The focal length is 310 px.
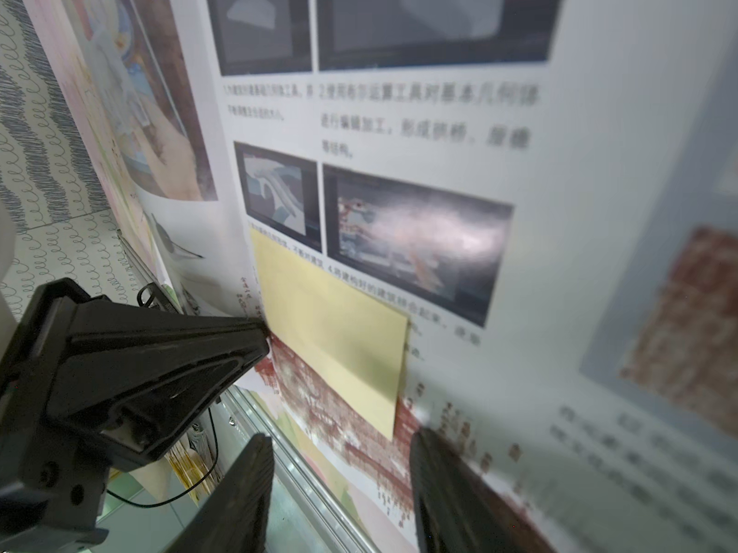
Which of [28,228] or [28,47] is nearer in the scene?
[28,47]

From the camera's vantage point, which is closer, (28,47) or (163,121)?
(163,121)

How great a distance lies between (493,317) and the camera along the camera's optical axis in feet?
0.215

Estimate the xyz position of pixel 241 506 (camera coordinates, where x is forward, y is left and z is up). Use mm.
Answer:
(66, 28, -47)

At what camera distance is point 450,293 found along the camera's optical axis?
69 millimetres

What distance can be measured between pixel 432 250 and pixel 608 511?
57mm

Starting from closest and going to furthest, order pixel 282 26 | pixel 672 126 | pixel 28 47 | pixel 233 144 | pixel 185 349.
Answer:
pixel 672 126
pixel 282 26
pixel 233 144
pixel 185 349
pixel 28 47

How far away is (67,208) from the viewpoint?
0.468m

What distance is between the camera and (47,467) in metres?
0.098

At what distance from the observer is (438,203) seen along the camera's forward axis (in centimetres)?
6.2

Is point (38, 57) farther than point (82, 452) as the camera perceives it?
Yes

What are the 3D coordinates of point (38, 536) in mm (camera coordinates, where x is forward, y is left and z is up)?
(100, 117, -86)

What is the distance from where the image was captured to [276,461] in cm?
25.8

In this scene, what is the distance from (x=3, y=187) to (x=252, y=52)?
61.6cm

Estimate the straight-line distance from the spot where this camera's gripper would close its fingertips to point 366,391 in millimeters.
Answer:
20

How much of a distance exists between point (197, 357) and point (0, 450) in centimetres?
6.1

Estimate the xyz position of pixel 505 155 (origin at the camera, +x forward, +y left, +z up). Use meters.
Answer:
(0.052, -0.021, 0.018)

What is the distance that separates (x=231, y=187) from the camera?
11.2 centimetres

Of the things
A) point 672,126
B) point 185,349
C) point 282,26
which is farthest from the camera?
point 185,349

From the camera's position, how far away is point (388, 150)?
0.208ft

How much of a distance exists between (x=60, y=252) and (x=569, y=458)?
2.324ft

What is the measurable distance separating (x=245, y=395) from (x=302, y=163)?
23.8 centimetres

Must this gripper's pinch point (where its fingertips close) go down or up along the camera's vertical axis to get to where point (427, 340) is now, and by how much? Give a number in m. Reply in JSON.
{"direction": "up", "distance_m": 0.034}

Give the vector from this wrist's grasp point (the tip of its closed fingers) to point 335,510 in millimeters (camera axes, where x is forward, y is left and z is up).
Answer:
(103, 13, -90)

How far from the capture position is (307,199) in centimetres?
8.7

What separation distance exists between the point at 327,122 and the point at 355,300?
0.151 feet

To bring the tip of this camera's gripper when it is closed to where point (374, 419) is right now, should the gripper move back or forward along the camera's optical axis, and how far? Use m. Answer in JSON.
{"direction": "forward", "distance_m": 0.018}
